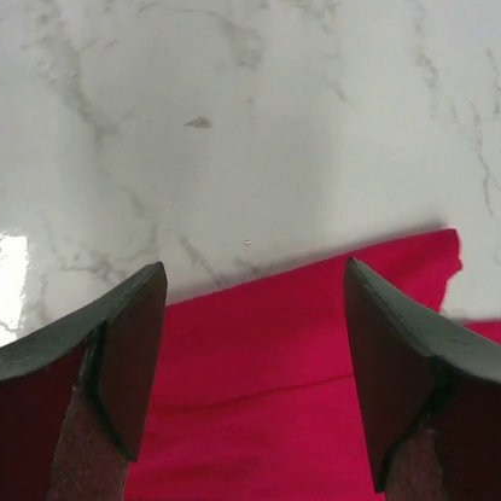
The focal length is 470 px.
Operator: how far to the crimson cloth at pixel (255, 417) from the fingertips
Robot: The crimson cloth at pixel (255, 417) is 0.121 m away.
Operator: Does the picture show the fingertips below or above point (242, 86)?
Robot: In the picture, the fingertips are below point (242, 86).
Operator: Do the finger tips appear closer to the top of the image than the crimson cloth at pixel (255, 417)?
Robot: Yes.
